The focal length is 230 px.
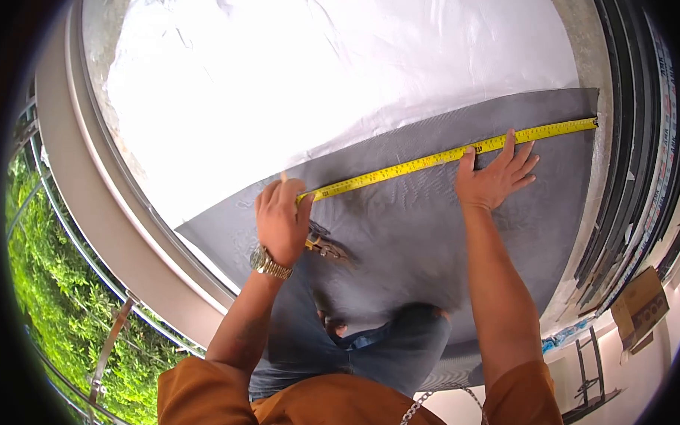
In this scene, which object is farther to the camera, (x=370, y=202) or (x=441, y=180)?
(x=370, y=202)

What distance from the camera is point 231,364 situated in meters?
0.294

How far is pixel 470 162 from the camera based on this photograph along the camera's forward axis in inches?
12.87

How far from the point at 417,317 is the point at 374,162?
1.672 feet

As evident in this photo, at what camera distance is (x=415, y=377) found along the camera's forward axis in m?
0.456

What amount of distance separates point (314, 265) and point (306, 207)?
33.8 cm

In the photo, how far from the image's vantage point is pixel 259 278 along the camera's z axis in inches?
13.26

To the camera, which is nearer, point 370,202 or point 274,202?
point 274,202

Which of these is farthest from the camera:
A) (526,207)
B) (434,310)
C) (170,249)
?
(170,249)

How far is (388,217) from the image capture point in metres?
0.478

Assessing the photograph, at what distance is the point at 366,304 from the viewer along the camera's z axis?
0.773m

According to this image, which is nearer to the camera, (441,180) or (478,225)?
(478,225)

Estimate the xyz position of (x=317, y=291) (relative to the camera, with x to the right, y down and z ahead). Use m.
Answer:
(-0.073, 0.243, 0.673)

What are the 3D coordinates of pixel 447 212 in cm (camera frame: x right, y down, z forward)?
(22.0, 0.1, 43.3)

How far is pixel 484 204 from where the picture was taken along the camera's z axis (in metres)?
0.354

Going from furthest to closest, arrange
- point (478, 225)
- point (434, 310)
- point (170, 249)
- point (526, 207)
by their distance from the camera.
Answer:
point (170, 249)
point (434, 310)
point (526, 207)
point (478, 225)

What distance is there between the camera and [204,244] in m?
0.721

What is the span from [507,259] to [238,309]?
0.419 meters

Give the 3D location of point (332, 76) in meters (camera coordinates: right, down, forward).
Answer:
(-0.013, -0.200, 0.295)

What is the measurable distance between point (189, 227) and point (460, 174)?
31.60 inches

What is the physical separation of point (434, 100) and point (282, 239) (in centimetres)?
31.1

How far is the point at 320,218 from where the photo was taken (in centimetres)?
51.2

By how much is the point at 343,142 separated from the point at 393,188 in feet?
0.421
